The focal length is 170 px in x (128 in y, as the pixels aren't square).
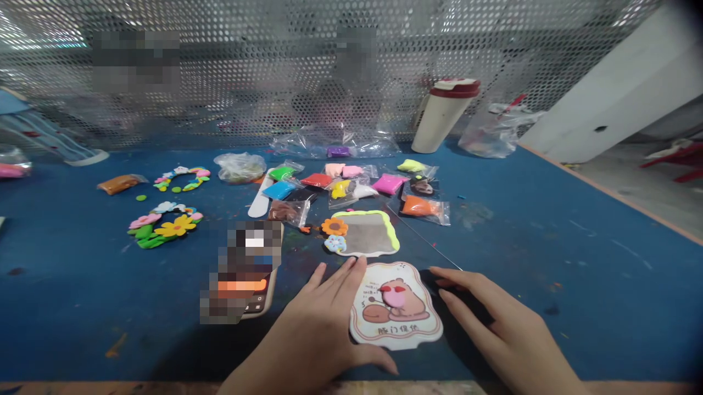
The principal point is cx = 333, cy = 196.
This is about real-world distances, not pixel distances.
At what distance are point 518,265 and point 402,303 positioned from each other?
184mm

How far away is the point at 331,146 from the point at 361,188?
22.0cm

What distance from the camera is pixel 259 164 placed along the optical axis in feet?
1.354

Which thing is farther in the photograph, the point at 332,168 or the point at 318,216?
the point at 332,168

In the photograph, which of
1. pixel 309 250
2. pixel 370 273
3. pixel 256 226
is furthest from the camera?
pixel 256 226

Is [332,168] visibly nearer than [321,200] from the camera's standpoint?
No

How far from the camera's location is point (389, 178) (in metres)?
0.373

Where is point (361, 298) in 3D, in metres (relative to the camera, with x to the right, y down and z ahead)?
(0.034, 0.162, 0.209)

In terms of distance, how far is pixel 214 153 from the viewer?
524mm

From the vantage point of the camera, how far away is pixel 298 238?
0.932ft

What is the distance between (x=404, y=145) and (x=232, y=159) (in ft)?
1.483

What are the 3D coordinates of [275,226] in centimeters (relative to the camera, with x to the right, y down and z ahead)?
(-9.9, 6.7, 29.8)

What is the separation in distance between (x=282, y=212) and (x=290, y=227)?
0.117 feet

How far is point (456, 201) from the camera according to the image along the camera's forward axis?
0.336 metres

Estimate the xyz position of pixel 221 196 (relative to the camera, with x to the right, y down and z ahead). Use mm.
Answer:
(-241, -4, 374)

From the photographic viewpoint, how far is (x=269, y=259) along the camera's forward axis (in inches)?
9.72

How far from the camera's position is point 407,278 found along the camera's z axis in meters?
0.225

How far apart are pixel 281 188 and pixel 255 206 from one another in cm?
6.7

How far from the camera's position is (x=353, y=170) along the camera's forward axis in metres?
0.399

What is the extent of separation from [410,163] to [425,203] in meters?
0.155

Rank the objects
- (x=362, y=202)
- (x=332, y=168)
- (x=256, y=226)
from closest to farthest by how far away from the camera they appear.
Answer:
1. (x=256, y=226)
2. (x=362, y=202)
3. (x=332, y=168)

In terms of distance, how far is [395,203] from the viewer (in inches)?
13.20

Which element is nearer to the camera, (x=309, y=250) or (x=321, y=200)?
(x=309, y=250)
